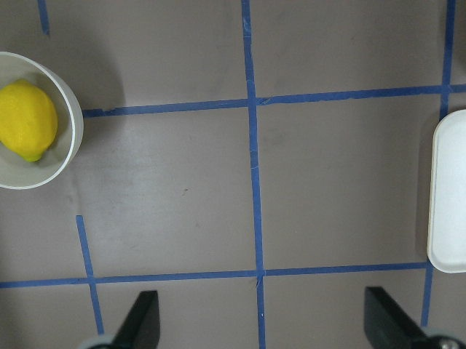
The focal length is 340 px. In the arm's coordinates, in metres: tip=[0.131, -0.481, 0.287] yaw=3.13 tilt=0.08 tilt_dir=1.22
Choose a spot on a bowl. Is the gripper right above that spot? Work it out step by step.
Bowl: at (20, 174)
Where the gripper would land: (251, 179)
Error right in the image ≈ -0.283 m
Error up in the image ≈ 0.022 m
Image right, in the arm's axes = (cos(yaw), sin(yaw)) = (cos(3.13), sin(3.13)) = (-1.000, 0.012)
Image up, in the arm's axes = (-sin(yaw), cos(yaw)) = (-0.012, -1.000)
Move = error right * image right + error up * image up = -0.283 * (-1.000, 0.012) + 0.022 * (-0.012, -1.000) = (0.283, -0.025) m
New position = tip + move = (0.131, -0.481) + (0.283, -0.025) = (0.414, -0.506) m
Length of the move = sqrt(0.283^2 + (-0.025)^2) = 0.284 m
Lined up (within 0.02 m)? 0.284 >= 0.02, so no
